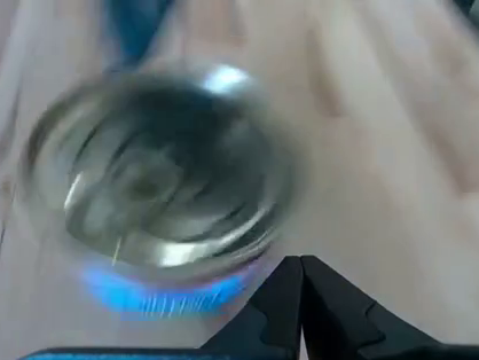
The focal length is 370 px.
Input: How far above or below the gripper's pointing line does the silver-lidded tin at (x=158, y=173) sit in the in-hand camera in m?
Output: 0.017 up
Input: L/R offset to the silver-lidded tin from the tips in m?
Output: 0.056 to the left
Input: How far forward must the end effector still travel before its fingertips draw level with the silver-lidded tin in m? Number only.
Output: 0.053
